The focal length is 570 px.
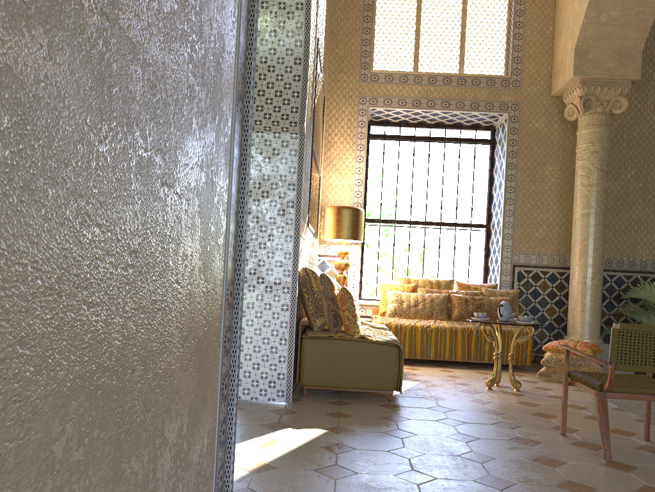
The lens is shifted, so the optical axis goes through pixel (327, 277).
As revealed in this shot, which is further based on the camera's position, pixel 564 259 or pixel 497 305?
pixel 564 259

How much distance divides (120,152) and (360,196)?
1019 cm

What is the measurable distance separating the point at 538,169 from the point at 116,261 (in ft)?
36.8

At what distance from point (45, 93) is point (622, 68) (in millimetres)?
11385

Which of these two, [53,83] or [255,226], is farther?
[255,226]

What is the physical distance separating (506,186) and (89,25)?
434 inches

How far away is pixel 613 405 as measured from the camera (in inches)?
292

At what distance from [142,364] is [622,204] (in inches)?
461

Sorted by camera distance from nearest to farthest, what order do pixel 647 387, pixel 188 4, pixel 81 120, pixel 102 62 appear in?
1. pixel 81 120
2. pixel 102 62
3. pixel 188 4
4. pixel 647 387

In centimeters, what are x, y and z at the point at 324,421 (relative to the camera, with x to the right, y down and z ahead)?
(-3, 147, 578)

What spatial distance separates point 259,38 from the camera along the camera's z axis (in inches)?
256

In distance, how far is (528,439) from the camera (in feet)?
18.2

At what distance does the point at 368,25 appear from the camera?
1150 centimetres

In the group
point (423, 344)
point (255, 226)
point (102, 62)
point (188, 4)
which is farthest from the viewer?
point (423, 344)

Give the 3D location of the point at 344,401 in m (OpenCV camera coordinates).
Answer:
(0.20, 1.49, 6.82)

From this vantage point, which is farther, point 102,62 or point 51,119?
point 102,62

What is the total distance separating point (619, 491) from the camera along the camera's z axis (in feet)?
13.8

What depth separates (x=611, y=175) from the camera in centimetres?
1132

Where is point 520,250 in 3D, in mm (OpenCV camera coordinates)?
(3877, -552, 11384)

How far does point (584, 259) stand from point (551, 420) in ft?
16.5

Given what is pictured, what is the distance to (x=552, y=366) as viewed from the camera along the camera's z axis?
9112mm

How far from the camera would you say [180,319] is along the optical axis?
6.75ft

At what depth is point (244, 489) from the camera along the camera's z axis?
12.7ft
